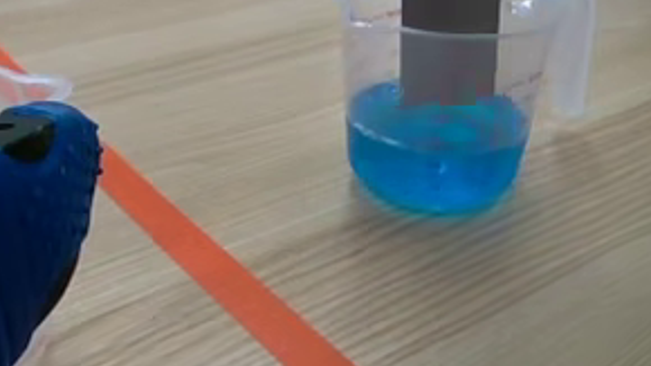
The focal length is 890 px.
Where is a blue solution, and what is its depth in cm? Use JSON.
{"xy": [427, 158], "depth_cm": 35.6}
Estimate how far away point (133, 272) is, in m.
0.333
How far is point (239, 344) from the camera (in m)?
0.300
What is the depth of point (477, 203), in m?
0.373
